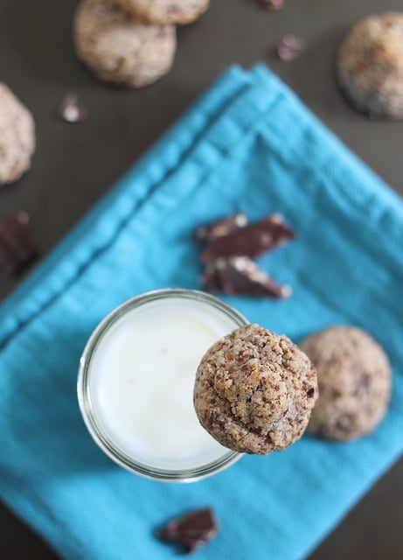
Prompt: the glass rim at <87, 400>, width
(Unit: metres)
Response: 0.067 m

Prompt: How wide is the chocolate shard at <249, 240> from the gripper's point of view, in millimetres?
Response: 14 mm

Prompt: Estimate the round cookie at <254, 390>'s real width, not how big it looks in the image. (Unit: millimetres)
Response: 41 mm

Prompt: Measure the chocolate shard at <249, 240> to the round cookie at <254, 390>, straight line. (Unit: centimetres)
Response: 14.1 cm

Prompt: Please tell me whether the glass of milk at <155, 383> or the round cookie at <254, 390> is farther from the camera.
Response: the glass of milk

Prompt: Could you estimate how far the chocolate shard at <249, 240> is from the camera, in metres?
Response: 0.453 m

